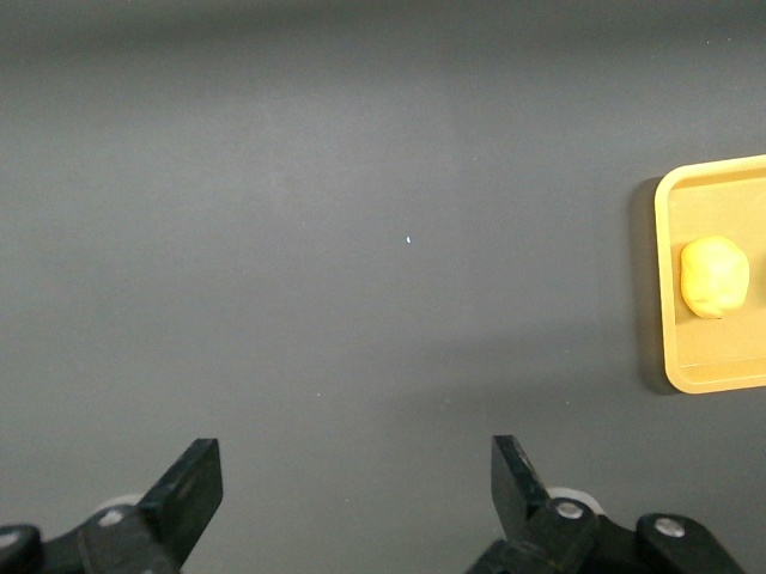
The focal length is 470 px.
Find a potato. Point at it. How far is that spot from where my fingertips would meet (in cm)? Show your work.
Where the fingertips would meet: at (357, 467), depth ~ 16.4 cm
Potato: at (716, 276), depth ~ 50.4 cm
Forward = object depth - fingertip depth = 50.4 - 16.4 = 34.0 cm
Right of the fingertips ~ 37.1 cm
Down from the fingertips ~ -7.9 cm
Straight-line distance = sqrt(forward**2 + right**2 + down**2) = sqrt(34.0**2 + 37.1**2 + (-7.9)**2) = 50.9 cm
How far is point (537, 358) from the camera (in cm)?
56.7
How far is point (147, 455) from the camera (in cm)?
59.4
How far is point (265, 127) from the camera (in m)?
0.54
